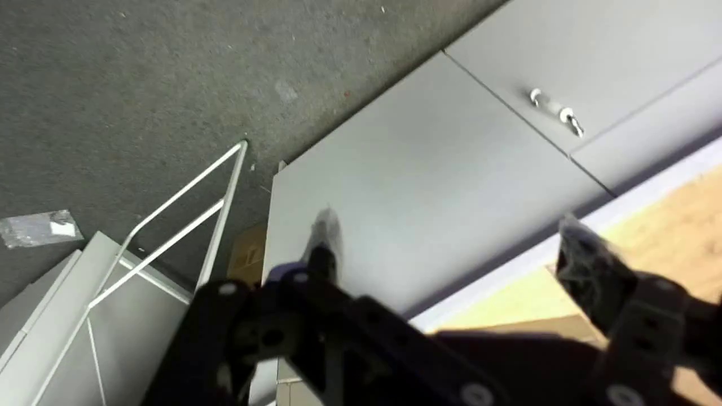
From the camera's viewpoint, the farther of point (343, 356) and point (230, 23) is point (230, 23).
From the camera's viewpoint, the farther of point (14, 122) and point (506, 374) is point (14, 122).
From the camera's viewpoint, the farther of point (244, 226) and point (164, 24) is point (244, 226).
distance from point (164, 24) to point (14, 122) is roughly 55.4 cm
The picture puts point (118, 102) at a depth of 122.1 cm.
